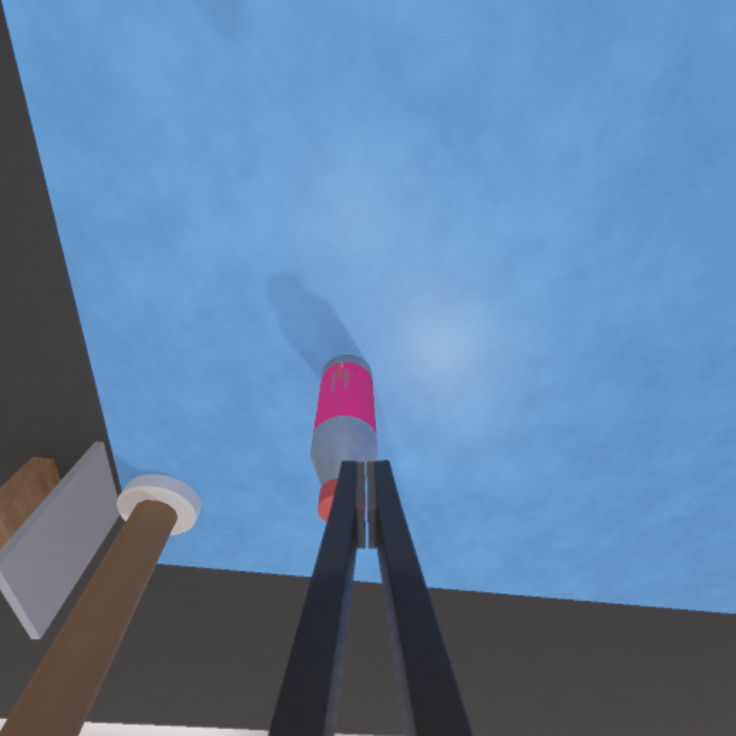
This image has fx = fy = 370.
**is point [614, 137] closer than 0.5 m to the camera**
yes

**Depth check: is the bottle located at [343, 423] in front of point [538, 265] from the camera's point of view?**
yes

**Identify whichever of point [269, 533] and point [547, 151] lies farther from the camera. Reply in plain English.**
Between point [269, 533] and point [547, 151], the greater distance from the camera belongs to point [269, 533].

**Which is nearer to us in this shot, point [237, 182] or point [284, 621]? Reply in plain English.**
For point [237, 182] versus point [284, 621], closer to the camera is point [237, 182].

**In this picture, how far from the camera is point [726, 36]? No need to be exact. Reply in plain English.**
The depth of point [726, 36] is 0.24 m.

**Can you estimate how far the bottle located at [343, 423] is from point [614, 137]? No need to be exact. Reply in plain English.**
distance from point [614, 137] to the bottle located at [343, 423] is roughly 0.28 m

